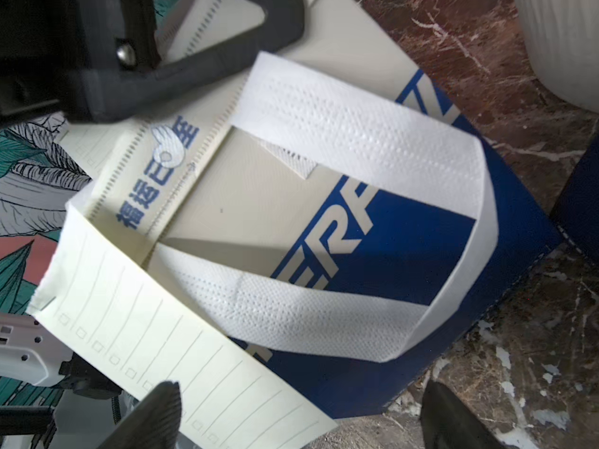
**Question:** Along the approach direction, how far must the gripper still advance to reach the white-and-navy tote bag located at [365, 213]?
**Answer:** around 2.8 inches

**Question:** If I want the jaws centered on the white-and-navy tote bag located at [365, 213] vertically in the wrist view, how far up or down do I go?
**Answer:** up by 0.8 inches

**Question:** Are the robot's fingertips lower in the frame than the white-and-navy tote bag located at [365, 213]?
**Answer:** yes

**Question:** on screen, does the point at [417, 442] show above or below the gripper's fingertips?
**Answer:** below

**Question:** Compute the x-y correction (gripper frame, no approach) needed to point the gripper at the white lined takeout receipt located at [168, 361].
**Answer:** left by 2.3 inches, down by 1.3 inches

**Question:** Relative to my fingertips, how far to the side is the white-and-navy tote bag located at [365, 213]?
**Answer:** right by 1.2 inches

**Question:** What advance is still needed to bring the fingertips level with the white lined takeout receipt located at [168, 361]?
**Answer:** around 1.4 inches

